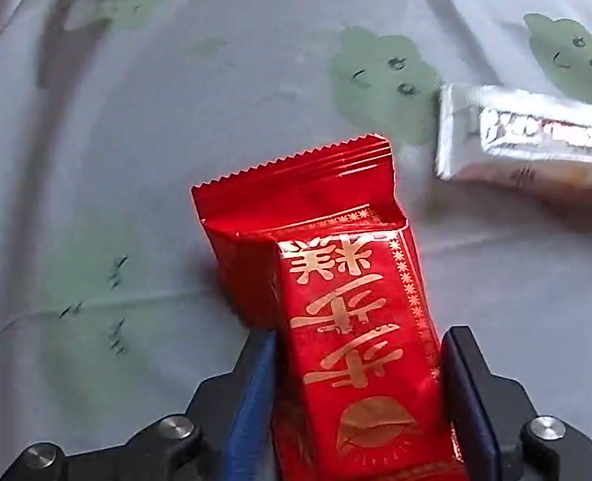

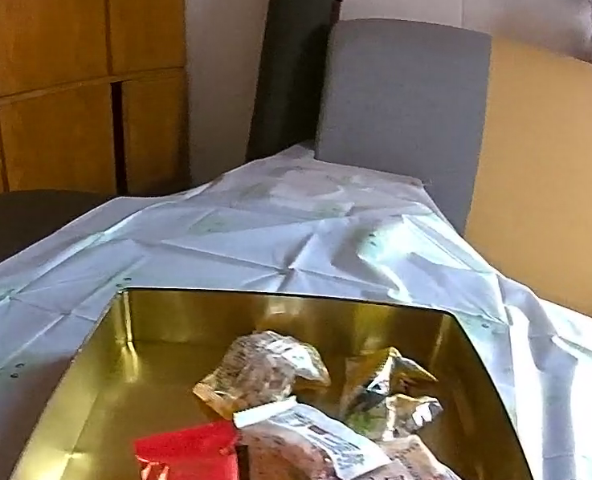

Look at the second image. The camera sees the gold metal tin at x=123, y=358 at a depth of 372 millimetres.
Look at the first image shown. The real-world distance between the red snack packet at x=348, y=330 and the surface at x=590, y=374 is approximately 78 millimetres.
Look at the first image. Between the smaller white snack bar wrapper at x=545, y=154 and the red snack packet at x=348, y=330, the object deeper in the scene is the smaller white snack bar wrapper.
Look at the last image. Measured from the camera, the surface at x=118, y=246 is 568 millimetres away.
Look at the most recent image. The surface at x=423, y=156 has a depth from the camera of 1081 millimetres.
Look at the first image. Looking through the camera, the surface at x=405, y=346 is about 108 millimetres away.
